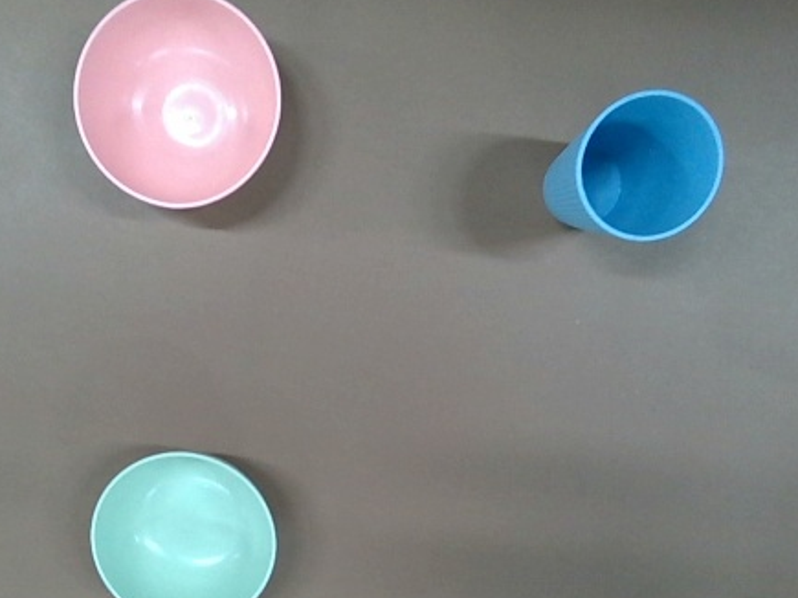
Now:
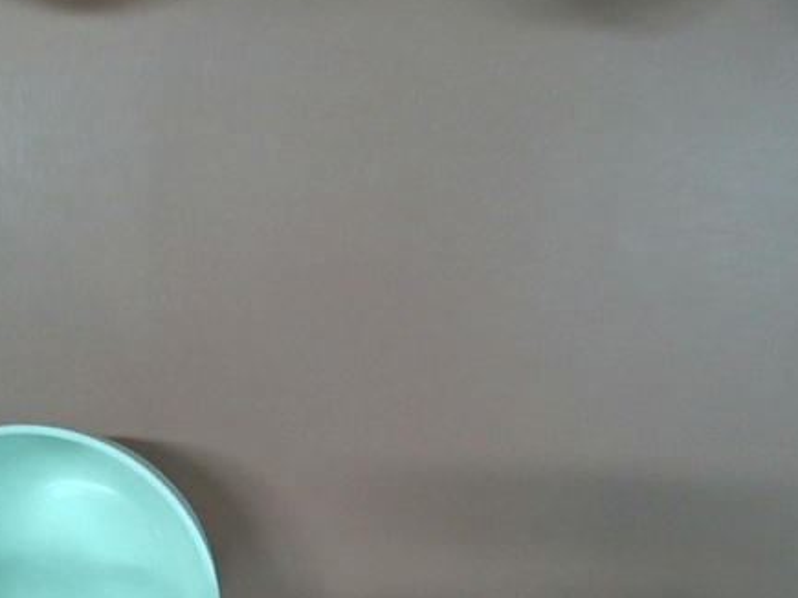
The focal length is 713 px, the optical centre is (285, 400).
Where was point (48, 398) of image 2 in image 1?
[184, 431]
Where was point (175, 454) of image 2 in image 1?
[251, 464]
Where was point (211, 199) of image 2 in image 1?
[279, 331]
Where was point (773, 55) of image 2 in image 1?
[577, 275]
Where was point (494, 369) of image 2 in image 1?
[425, 429]
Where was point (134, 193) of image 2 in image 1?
[238, 326]
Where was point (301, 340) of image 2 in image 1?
[323, 408]
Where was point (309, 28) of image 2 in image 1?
[336, 246]
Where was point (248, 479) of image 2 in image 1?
[290, 480]
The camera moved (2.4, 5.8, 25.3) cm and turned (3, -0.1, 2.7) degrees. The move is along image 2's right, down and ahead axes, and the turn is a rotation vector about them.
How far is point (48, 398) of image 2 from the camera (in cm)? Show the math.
Same point in image 1: (184, 431)
Lens distortion: small
Corrected for the turn = (184, 431) rotated by (-3, 0.1, -2.7) degrees = (187, 473)
Parallax in x = 187 - 48 = 139 px
Pixels from centre = 187 - 285 = -98 px
Depth = (focal length · move right - pixels from centre · move ahead) / parallax = (713 · 2.4 - (-98) · 25.3) / 139 = (1711.2 - (-2479.4)) / 139 = 4190.6 / 139 = 30.1 cm
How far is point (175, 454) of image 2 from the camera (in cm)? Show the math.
Same point in image 1: (251, 464)
Lens distortion: small
Corrected for the turn = (251, 464) rotated by (-3, 0.1, -2.7) degrees = (256, 503)
Parallax in x = 256 - 175 = 81 px
Pixels from centre = 256 - 285 = -29 px
Depth = (focal length · move right - pixels from centre · move ahead) / parallax = (713 · 2.4 - (-29) · 25.3) / 81 = (1711.2 - (-733.7)) / 81 = 2444.9 / 81 = 30.2 cm
